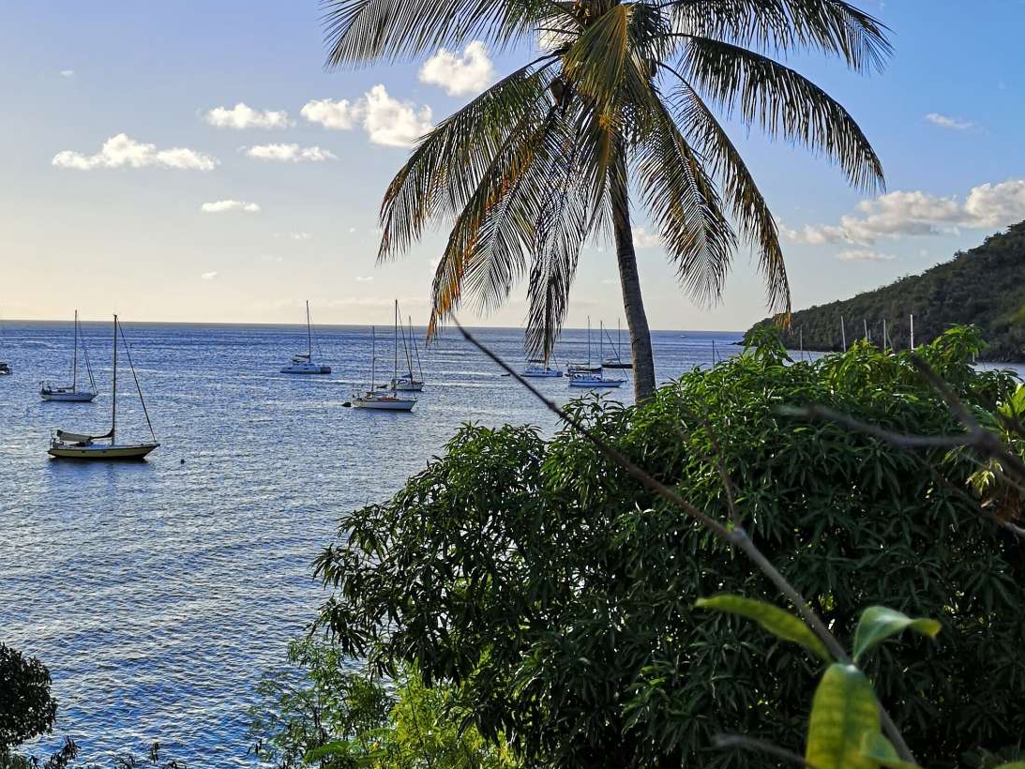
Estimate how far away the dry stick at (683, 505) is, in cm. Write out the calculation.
Opposite edges: (452, 310), (830, 643)
Real size ≈ 25.7 cm
Apparent size = √((830 − 452)² + (643 − 310)²) = 504 px
Focal length ≈ 1140 px
Depth = focal length × real size / apparent size = 1140 × 25.7 / 504 = 58.1 cm
